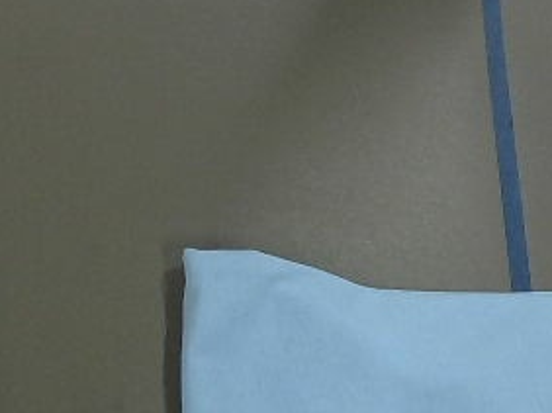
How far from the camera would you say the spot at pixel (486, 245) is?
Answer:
Around 14.3 in.
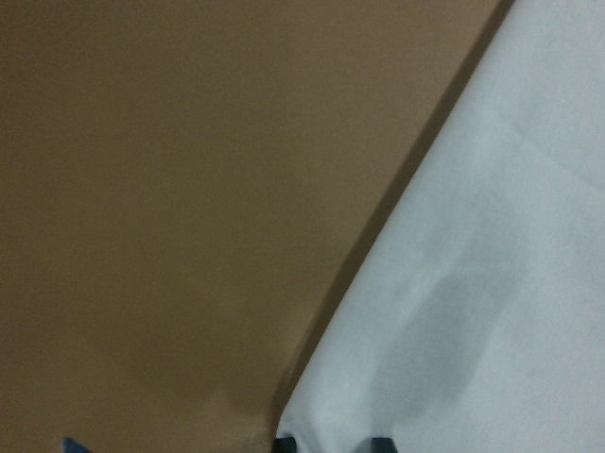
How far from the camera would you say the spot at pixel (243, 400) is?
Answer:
Around 6.1 in.
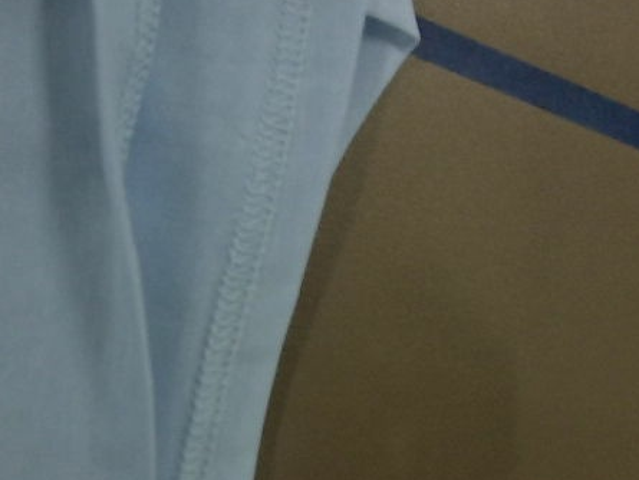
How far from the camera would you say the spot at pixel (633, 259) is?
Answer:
Around 7.1 in.
